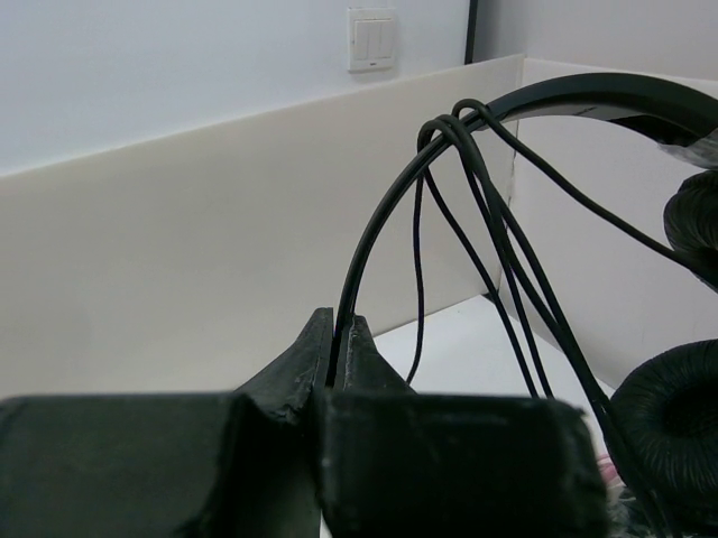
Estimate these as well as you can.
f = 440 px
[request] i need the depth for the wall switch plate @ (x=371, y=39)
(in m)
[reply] 0.677 m
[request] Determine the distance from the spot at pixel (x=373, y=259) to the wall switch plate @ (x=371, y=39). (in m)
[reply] 0.387 m
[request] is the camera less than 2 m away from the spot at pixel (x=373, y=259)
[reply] Yes
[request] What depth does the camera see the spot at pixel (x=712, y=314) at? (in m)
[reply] 0.698 m
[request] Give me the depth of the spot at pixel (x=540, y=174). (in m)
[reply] 0.891 m
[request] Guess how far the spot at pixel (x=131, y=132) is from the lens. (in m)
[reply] 0.577 m
